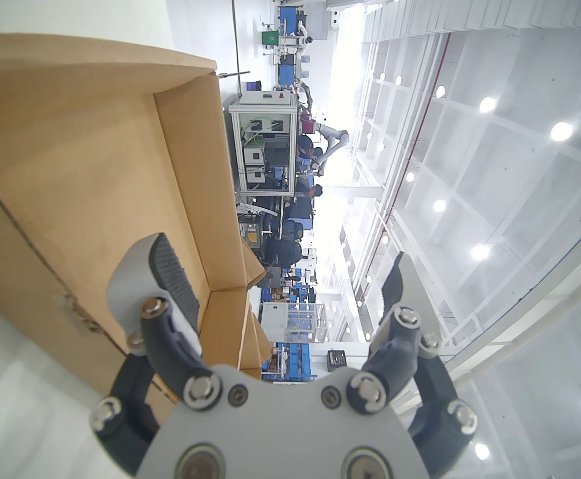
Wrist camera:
Operator: Which sits closer to the camera, the point at x=485, y=129 or the point at x=416, y=115, in this frame?
Robot: the point at x=485, y=129
Operator: The point at x=239, y=262 or the point at x=347, y=166, farther from camera?
Robot: the point at x=347, y=166
Operator: How far from the camera would you say the point at x=311, y=271 is?
Robot: 5.08 m
Operator: Are the camera and the point at x=477, y=454 separated by more than 1.1 m?
Robot: yes
Operator: From this vantage point, how far off is the point at x=374, y=20?
Robot: 3.96 m
